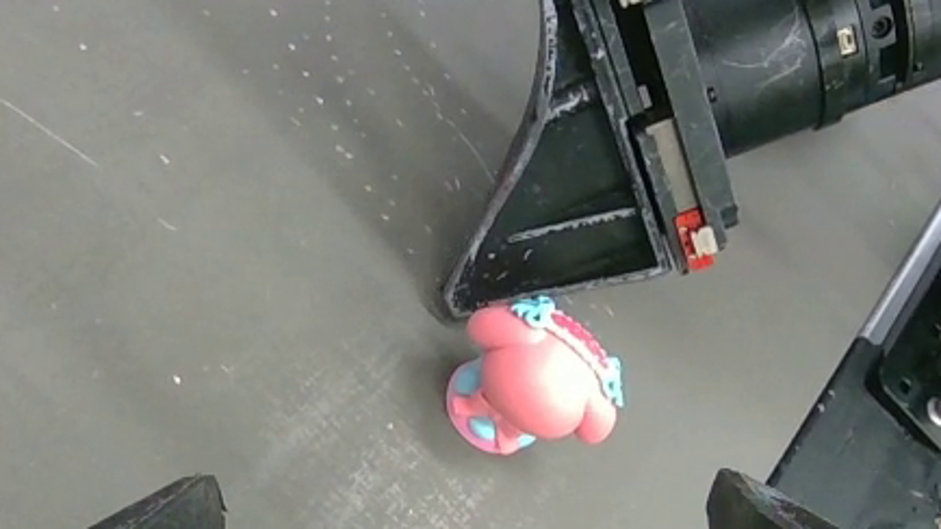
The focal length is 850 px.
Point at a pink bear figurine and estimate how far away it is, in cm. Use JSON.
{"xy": [543, 380], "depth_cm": 26.7}
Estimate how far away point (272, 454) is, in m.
0.279
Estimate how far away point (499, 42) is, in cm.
36.1
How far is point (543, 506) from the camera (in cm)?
31.2
